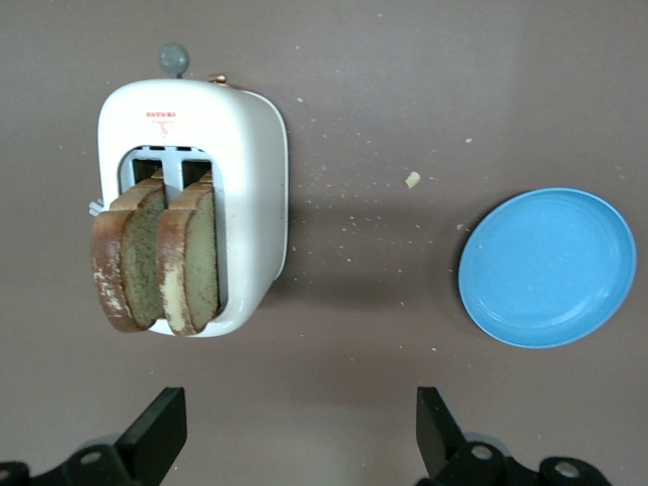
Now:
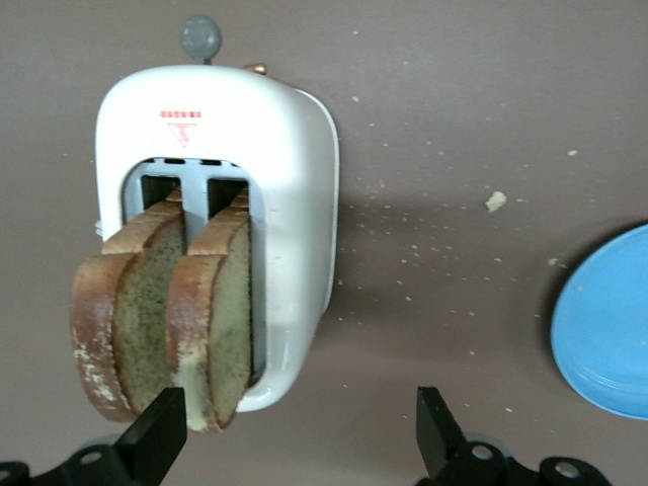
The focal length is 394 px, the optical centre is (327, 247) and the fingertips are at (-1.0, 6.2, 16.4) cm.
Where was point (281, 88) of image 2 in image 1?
[234, 94]
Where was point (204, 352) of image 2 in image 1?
[182, 270]
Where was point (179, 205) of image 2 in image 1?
[161, 180]
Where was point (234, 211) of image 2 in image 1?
[201, 184]
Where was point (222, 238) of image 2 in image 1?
[192, 199]
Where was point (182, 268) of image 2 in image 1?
[165, 216]
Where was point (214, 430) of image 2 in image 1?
[190, 331]
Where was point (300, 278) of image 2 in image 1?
[252, 231]
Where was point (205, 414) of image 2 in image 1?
[183, 315]
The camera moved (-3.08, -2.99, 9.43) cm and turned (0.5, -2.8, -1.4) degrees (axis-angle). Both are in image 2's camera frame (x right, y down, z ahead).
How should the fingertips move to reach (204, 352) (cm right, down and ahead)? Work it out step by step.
Match in image 1: (182, 270)
Lens distortion: small
Corrected for the turn = (182, 270) rotated by (-0.5, 2.8, 1.4) degrees = (203, 270)
Shift in y = 270 - 352 = -82 px
Pixels from centre = 270 - 247 = 23 px
Depth = (focal length * move down - pixels from centre * move ahead) / shift = (394 * (-2.99) - 23 * 9.43) / (-82) = (-1178.06 - 216.89) / (-82) = -1394.95 / (-82) = 17.0 cm
Right of the camera = (x - centre x) * depth / focal length = (204 - 327) * 17.0 / 394 = -5.3 cm
Down from the camera = (y - centre y) * depth / focal length = (352 - 247) * 17.0 / 394 = 4.5 cm
From the fingertips = (right, down, depth) - fingertips = (-5.3, 4.5, 17.0) - (-1.0, 6.2, 16.4) = (-4.3, -1.7, 0.6) cm
Between the fingers? maybe
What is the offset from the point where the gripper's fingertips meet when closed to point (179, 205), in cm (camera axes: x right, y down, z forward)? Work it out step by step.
Match in image 1: (161, 180)
Lens distortion: small
Corrected for the turn = (161, 180) rotated by (-0.5, 2.8, 1.4) degrees = (185, 181)
Shift in y = 181 - 205 = -24 px
Pixels from centre = 181 - 247 = -66 px
Depth = (focal length * move down - pixels from centre * move ahead) / shift = (394 * (-2.99) - (-66) * 9.43) / (-24) = (-1178.06 - (-622.38)) / (-24) = -555.68 / (-24) = 23.2 cm
Right of the camera = (x - centre x) * depth / focal length = (179 - 327) * 23.2 / 394 = -8.7 cm
Down from the camera = (y - centre y) * depth / focal length = (205 - 247) * 23.2 / 394 = -2.5 cm
From the fingertips = (right, down, depth) - fingertips = (-8.7, -2.5, 23.2) - (-1.0, 6.2, 16.4) = (-7.7, -8.7, 6.8) cm
Between the fingers? no
